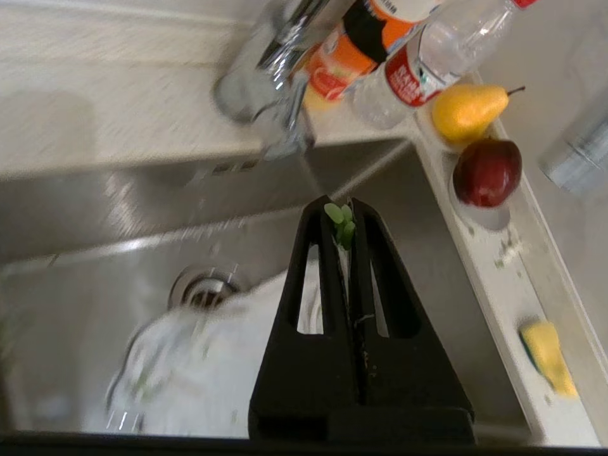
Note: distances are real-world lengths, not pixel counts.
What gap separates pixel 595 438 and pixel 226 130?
0.576 metres

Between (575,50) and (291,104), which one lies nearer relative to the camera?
(291,104)

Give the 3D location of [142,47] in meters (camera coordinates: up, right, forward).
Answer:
(0.149, -0.132, 0.334)

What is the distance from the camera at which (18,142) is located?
293 mm

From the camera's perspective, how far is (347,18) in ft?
1.153

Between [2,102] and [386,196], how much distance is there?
41.1 cm

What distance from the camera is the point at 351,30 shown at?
354 millimetres

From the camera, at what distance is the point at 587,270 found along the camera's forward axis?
1.707 feet

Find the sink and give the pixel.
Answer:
(85,209)

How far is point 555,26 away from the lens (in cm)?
49.2

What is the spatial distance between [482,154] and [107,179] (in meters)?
0.413

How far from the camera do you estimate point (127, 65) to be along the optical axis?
34.5 cm

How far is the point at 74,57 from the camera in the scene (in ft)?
1.028

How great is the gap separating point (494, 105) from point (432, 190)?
0.413ft

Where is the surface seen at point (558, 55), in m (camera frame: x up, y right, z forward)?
(0.210, 0.310, 0.494)

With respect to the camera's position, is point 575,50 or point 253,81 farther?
point 575,50

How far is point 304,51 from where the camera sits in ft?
1.018
